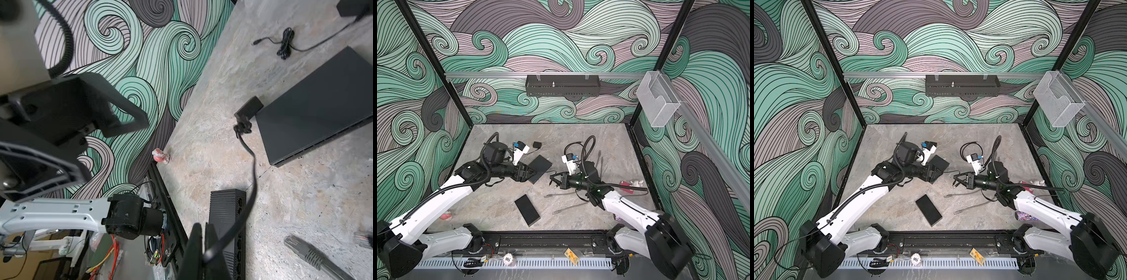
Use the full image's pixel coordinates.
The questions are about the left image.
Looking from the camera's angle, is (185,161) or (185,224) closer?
(185,224)

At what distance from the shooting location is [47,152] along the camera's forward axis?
113 mm

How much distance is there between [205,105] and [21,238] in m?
0.868

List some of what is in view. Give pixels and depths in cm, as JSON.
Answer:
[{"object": "smooth switch", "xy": [327, 104], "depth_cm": 20.7}, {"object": "table", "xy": [320, 208], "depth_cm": 19.8}, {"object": "small black block", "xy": [248, 108], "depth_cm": 31.5}, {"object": "ribbed switch", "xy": [225, 208], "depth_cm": 29.4}]

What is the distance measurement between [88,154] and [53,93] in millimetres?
583

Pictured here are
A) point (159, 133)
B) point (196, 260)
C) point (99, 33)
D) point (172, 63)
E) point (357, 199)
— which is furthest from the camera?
point (159, 133)

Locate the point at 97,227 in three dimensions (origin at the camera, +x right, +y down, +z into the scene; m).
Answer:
(-0.191, 0.178, 0.396)

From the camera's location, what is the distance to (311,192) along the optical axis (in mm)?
213

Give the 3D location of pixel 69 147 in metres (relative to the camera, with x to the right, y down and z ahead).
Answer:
(-0.113, 0.006, 0.178)

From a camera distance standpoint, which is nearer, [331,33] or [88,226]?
[331,33]

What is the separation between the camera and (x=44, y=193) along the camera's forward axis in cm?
13.7

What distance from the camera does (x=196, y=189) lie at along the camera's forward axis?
0.424m

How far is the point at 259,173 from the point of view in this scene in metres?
0.290

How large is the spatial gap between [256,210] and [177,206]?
0.826ft

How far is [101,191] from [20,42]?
0.693 m

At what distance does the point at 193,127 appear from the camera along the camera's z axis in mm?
561

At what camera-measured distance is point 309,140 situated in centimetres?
21.3

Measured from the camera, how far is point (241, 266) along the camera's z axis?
25.1 centimetres
